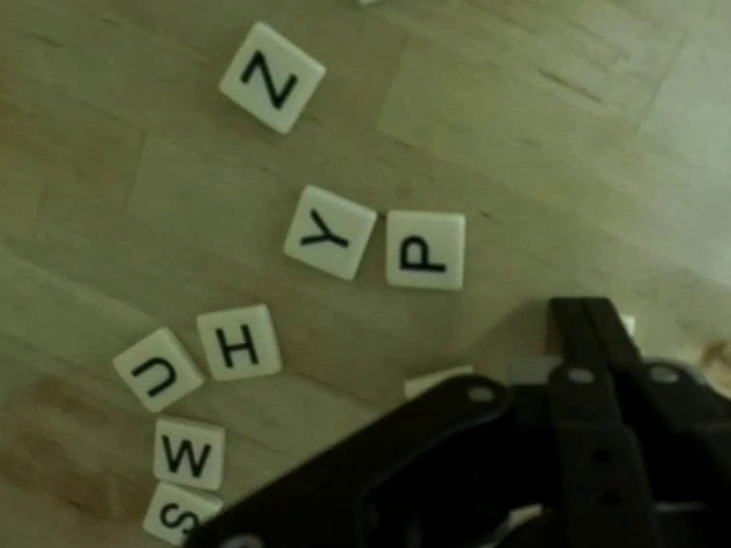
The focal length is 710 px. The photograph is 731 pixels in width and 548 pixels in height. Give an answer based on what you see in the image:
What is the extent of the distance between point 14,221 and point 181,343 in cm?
5.3

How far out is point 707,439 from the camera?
3.75 inches

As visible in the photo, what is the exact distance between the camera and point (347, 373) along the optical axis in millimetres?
190

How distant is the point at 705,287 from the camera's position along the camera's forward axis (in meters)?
0.163

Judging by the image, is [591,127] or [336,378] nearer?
[591,127]

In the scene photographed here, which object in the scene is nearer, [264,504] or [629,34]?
[264,504]

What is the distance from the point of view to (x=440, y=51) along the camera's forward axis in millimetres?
161

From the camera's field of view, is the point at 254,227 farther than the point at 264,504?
Yes

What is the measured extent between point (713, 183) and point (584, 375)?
0.065 meters

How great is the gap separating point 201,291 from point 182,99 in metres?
0.049

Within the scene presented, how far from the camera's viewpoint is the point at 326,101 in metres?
0.171

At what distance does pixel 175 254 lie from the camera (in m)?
0.191

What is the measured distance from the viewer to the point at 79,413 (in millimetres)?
212

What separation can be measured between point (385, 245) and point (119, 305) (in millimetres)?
75

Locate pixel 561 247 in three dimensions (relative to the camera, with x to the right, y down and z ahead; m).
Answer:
(0.047, -0.006, 0.168)

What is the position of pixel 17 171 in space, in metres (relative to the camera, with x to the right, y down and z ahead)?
(-0.088, -0.026, 0.194)

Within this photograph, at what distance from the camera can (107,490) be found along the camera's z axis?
218 mm
